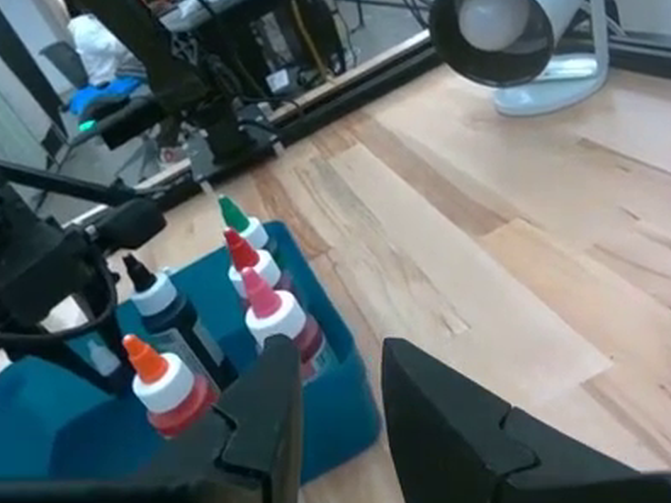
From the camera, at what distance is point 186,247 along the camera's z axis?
1.989 feet

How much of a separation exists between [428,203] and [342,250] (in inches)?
3.32

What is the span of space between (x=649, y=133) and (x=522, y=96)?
0.132m

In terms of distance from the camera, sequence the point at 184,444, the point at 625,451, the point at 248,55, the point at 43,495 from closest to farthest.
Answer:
the point at 43,495 → the point at 184,444 → the point at 625,451 → the point at 248,55

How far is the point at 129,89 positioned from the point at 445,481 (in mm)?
1266

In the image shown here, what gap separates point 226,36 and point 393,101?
0.601 m

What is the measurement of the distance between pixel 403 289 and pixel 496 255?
68 millimetres

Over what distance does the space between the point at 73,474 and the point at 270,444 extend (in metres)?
0.381

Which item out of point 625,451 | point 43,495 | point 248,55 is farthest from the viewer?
point 248,55

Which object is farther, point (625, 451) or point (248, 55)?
point (248, 55)

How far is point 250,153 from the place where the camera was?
27.97 inches

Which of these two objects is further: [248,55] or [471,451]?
[248,55]

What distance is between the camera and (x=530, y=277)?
1.186ft

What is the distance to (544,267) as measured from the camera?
0.364m

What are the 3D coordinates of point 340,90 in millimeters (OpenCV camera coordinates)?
(6, -218, 759)

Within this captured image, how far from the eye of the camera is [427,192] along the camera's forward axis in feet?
1.624

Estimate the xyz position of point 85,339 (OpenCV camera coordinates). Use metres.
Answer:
(-0.176, 0.062, 0.374)

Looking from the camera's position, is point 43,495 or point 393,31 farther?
point 393,31

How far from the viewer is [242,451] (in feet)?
0.204

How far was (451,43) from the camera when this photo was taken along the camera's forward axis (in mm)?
509

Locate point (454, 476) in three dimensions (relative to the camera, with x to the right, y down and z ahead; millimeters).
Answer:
(15, 29, 72)

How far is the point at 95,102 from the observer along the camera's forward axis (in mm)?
1115

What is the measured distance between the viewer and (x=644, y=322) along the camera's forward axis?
30.2 centimetres
